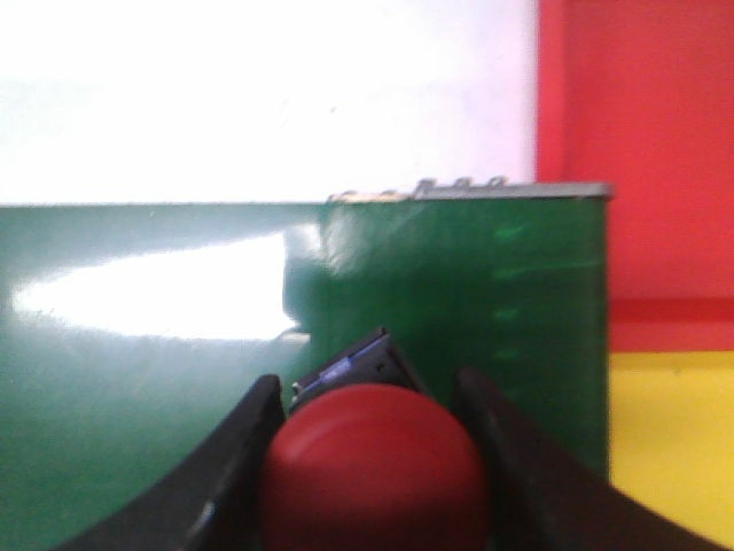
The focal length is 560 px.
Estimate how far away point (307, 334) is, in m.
0.209
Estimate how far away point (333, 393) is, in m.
0.093
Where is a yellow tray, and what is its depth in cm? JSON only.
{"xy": [677, 442], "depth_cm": 28.3}
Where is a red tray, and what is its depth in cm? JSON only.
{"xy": [637, 149], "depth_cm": 29.6}
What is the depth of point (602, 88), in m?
0.296
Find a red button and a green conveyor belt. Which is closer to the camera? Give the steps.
Red button: at (373, 471), depth: about 8.4 cm
Green conveyor belt: at (149, 344), depth: about 20.5 cm
Comparison: 8.4 < 20.5
Closer: red button
